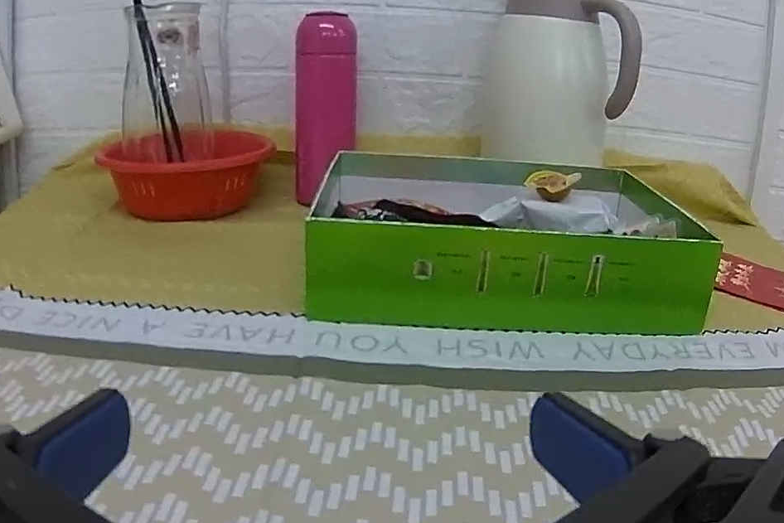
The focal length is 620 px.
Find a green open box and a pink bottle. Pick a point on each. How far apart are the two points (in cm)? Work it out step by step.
Green open box: at (508, 272), depth: about 36.5 cm
Pink bottle: at (326, 106), depth: about 59.5 cm
Gap across the image: about 19.0 cm
Depth gap = 59.5 - 36.5 = 23.0 cm
Distance = sqrt(gap across the image^2 + depth gap^2) = sqrt(19.0^2 + 23.0^2) = 29.8 cm
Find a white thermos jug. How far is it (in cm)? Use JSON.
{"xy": [554, 73], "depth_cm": 53.4}
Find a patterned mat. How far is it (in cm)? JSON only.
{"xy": [317, 442], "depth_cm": 27.8}
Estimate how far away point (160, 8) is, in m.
0.518
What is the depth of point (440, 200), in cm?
56.0
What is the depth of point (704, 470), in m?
0.080
